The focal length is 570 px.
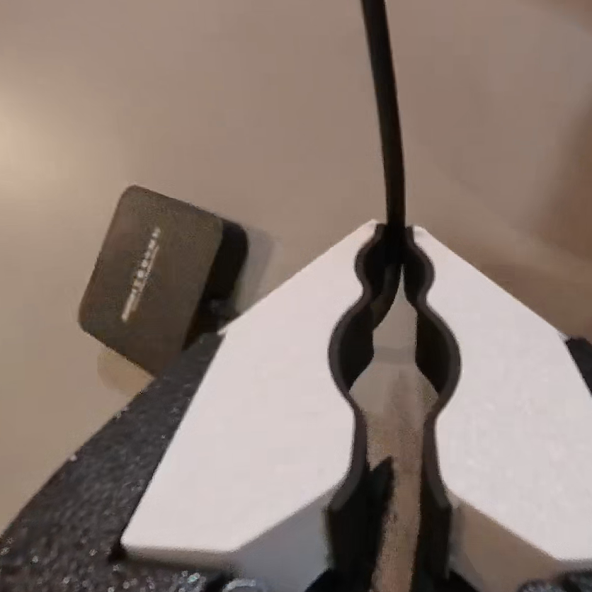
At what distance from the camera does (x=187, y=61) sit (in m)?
0.25

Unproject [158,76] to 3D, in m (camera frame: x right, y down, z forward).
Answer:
(-0.057, -0.097, 0.263)

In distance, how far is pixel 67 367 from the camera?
0.862ft

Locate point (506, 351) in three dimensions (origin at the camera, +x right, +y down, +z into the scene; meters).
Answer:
(0.035, 0.009, 0.088)

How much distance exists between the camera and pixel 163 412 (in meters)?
0.09

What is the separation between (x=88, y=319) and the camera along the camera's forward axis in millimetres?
239

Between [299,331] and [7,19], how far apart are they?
0.34m

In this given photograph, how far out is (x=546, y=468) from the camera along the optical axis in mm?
69

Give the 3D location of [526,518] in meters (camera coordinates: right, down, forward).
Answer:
(0.028, 0.026, 0.064)

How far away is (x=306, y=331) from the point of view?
98mm

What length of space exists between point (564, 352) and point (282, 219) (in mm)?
134

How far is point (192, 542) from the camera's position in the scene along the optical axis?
68 mm

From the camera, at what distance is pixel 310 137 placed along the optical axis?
0.21m

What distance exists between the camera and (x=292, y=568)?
0.231ft
